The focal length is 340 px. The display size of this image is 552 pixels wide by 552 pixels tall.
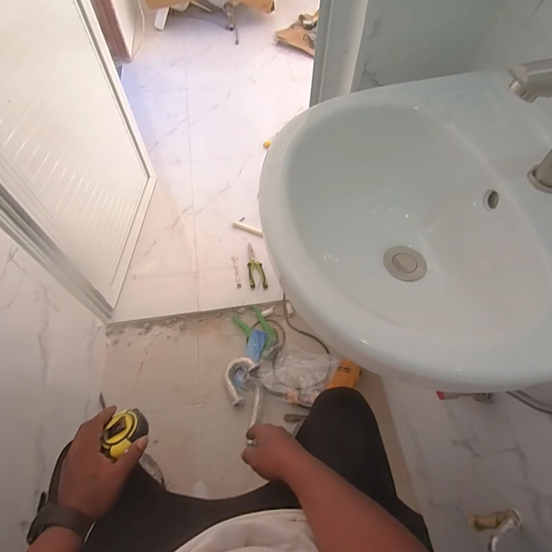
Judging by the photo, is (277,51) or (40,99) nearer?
(40,99)

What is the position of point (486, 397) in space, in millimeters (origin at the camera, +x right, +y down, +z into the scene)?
(370, 215, 596)

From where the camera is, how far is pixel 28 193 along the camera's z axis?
78.3 centimetres

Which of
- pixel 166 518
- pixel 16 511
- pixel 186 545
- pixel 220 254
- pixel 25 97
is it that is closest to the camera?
pixel 186 545

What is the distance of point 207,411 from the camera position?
105.2 cm

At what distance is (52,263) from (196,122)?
4.187 ft

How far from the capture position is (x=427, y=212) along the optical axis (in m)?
0.470

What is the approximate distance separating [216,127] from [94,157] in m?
0.895

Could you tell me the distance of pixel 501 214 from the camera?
1.248 feet

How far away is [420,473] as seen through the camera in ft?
2.935

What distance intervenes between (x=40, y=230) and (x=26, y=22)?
0.481 metres

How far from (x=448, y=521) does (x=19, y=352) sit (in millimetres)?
1047

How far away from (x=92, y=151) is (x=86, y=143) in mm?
38

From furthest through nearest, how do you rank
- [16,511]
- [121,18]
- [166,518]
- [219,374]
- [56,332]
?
1. [121,18]
2. [219,374]
3. [56,332]
4. [16,511]
5. [166,518]

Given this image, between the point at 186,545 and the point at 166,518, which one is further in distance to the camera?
the point at 166,518

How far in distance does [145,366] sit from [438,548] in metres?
0.955

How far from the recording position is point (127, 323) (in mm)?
1182

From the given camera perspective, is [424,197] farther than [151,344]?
No

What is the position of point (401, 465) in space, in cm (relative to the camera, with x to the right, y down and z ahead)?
(36.3, 54.7, 97.8)

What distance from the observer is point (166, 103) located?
194.7 cm

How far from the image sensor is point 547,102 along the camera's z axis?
43.7 centimetres

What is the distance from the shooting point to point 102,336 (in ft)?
3.704

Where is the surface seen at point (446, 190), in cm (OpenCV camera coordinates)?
(22.6, -11.3, 44.9)
